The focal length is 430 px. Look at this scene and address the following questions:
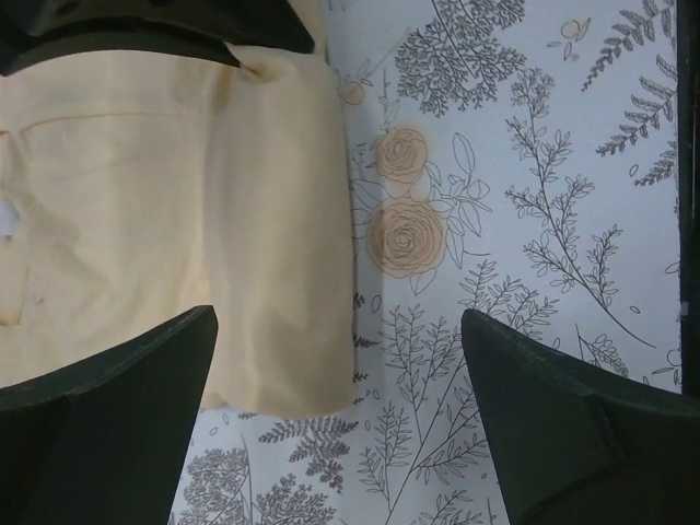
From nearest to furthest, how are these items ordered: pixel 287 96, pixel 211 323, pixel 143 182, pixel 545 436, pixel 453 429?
pixel 545 436
pixel 211 323
pixel 287 96
pixel 453 429
pixel 143 182

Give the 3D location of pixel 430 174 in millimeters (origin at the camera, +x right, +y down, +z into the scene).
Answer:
(43, -45, 208)

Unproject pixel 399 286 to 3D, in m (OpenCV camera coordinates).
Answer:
(0.029, 0.010, 0.214)

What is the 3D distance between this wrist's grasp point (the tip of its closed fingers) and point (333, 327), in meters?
0.045

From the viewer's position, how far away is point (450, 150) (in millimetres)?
205

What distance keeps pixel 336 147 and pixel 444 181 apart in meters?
0.056

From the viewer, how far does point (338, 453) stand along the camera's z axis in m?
0.225

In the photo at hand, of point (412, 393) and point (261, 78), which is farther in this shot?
point (412, 393)

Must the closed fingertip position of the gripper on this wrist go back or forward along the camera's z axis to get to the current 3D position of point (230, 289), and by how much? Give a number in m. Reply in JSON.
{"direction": "forward", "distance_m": 0.039}

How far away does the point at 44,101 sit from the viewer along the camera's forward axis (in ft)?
1.001

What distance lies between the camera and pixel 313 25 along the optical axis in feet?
0.705

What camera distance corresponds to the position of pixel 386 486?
216mm

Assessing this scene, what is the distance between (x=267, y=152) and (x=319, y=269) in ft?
0.177

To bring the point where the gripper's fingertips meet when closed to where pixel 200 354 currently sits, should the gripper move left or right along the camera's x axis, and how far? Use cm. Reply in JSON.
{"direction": "left", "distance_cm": 4.3}

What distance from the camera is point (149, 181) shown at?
270mm

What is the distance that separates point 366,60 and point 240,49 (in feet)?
0.235

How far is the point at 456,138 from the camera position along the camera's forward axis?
204 millimetres

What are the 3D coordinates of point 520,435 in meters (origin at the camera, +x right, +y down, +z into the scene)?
(0.042, 0.040, 0.100)

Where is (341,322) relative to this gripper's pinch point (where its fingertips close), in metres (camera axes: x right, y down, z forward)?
(0.002, 0.008, 0.048)

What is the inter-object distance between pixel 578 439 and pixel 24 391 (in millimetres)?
100

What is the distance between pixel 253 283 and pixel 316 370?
47mm

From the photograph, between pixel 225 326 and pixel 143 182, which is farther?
pixel 143 182

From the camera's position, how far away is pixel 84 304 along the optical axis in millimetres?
292

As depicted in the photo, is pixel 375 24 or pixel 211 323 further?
pixel 375 24

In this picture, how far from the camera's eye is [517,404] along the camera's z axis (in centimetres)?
10.2

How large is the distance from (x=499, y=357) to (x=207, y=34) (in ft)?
0.523

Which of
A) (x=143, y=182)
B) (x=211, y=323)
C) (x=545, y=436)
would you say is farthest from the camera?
(x=143, y=182)
